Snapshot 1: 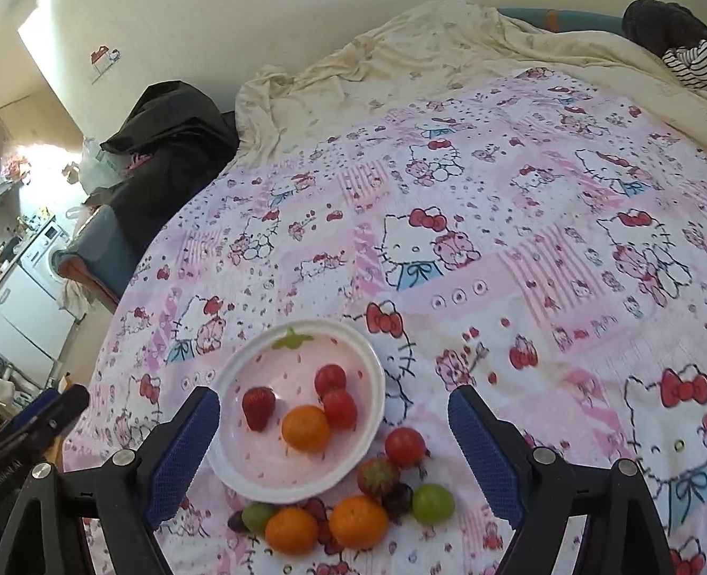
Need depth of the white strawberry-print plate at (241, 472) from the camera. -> 0.265 m
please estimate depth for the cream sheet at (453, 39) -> 0.983 m
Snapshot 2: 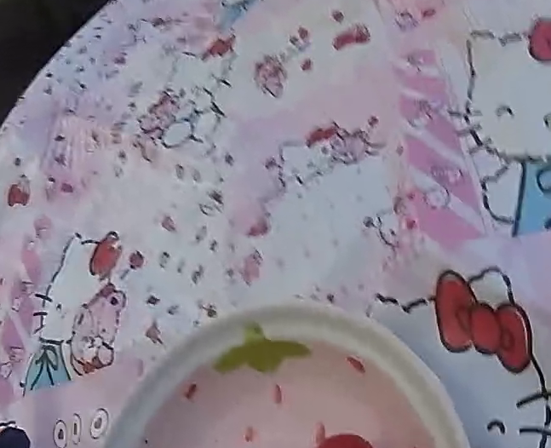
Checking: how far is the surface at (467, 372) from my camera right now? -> 0.185 m
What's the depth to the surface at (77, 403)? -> 0.296 m
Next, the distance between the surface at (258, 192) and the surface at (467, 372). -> 0.169 m
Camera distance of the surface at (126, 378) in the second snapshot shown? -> 0.284 m
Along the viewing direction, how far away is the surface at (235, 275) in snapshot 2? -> 0.281 m
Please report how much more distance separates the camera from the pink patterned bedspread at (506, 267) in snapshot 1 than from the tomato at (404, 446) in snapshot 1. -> 0.084 m
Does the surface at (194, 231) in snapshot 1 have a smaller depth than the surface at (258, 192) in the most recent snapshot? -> no
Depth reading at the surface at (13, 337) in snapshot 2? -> 0.363 m
